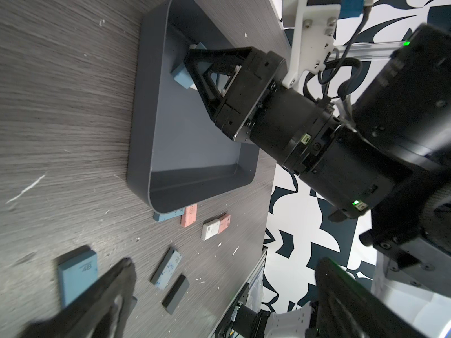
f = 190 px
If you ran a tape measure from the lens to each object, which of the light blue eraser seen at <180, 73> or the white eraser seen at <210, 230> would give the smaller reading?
The light blue eraser

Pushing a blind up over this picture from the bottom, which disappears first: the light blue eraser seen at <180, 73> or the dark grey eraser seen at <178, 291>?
The dark grey eraser

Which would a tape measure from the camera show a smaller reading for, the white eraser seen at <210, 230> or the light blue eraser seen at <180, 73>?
The light blue eraser

